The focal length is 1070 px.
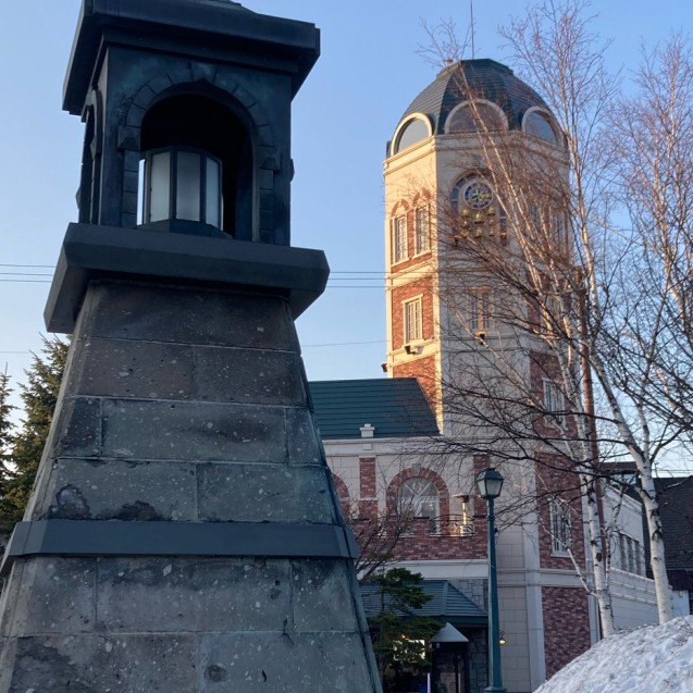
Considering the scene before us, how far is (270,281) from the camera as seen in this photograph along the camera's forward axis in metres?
5.37

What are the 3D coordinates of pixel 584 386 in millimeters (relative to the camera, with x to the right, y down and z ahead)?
(3738, 631, 16721)

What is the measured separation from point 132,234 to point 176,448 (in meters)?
1.08

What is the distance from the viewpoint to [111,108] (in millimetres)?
5525

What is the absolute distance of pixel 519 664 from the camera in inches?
1181

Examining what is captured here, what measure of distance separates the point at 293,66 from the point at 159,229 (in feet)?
3.77

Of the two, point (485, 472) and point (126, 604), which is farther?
point (485, 472)

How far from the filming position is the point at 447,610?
28.7 metres

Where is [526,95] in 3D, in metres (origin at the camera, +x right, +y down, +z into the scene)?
(3.82, -5.34, 22.99)

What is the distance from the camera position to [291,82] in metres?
5.95

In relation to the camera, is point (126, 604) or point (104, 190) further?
point (104, 190)

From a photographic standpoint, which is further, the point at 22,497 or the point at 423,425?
the point at 423,425

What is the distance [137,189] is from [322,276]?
1.04 metres

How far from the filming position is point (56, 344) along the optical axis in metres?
27.0

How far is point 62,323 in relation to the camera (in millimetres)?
5781

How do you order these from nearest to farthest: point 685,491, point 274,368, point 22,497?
point 274,368 → point 22,497 → point 685,491

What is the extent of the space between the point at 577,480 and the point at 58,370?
1299 centimetres

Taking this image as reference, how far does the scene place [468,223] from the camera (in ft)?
55.1

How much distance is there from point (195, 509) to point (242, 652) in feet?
2.19

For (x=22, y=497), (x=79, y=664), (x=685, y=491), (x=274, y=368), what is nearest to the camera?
(x=79, y=664)

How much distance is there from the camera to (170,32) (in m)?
5.63

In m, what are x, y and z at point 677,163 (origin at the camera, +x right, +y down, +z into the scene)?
(5.09, -2.81, 16.52)

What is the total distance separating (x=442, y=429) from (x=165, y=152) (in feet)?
75.0
